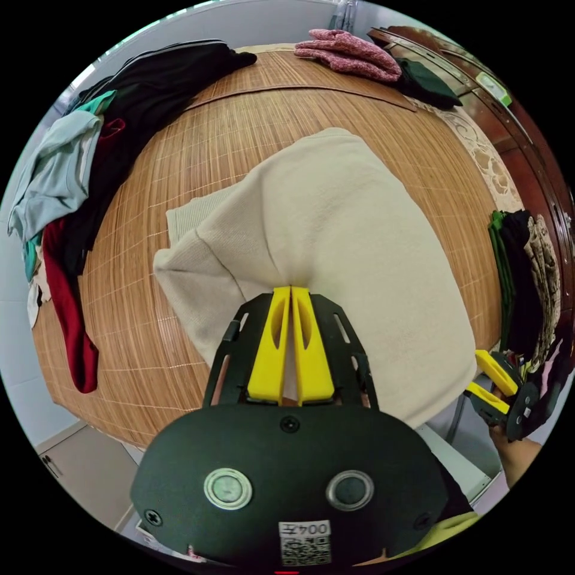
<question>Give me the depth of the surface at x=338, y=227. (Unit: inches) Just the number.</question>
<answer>6.2</answer>
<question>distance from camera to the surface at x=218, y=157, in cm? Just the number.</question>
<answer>22.9</answer>
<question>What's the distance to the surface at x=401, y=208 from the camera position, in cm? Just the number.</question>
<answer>15.4</answer>
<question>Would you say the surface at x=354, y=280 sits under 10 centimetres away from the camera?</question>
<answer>no</answer>
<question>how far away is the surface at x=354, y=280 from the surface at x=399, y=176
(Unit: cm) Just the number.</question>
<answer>27.3</answer>
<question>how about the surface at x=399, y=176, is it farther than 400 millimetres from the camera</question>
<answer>no</answer>
